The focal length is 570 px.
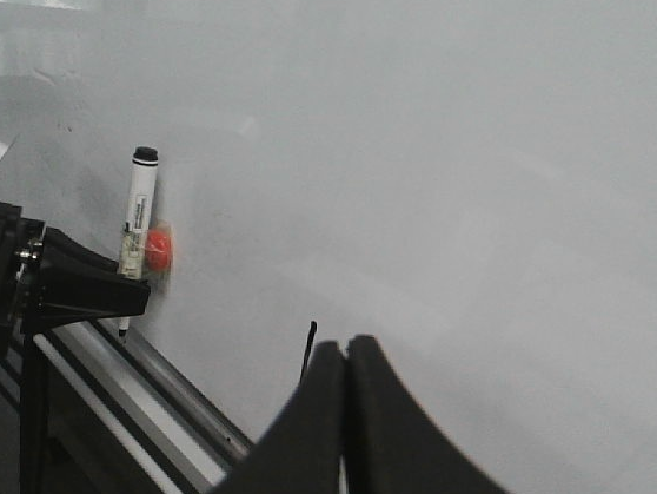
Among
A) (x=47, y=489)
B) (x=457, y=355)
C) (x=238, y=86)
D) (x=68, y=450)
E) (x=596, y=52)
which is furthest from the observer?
(x=47, y=489)

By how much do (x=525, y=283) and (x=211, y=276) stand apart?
0.21 m

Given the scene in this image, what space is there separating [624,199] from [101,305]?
30.7cm

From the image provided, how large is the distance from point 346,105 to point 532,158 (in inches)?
3.68

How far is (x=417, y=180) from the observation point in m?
0.25

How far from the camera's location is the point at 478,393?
0.835 feet

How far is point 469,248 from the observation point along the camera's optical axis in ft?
0.80

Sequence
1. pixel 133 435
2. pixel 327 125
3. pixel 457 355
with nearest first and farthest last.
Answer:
pixel 457 355, pixel 327 125, pixel 133 435

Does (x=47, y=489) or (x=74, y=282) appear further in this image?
(x=47, y=489)

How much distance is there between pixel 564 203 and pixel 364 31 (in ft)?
0.38

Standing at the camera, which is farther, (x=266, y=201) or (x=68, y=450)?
(x=68, y=450)

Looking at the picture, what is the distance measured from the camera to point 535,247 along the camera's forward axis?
224 mm

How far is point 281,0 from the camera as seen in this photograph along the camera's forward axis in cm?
28.3

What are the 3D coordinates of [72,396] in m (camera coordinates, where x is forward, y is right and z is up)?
(0.586, -0.250, -0.146)

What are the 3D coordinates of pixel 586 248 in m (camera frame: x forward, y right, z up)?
(0.211, 0.095, 0.000)

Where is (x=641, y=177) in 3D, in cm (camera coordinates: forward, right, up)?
(19.3, 10.7, 2.4)

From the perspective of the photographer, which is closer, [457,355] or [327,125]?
[457,355]

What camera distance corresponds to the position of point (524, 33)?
208 millimetres

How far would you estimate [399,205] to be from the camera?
0.26 metres

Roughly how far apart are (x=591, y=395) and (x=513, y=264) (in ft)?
0.19

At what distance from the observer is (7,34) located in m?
0.49

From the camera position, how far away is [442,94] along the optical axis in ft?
0.77

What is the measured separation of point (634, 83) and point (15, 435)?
701 millimetres
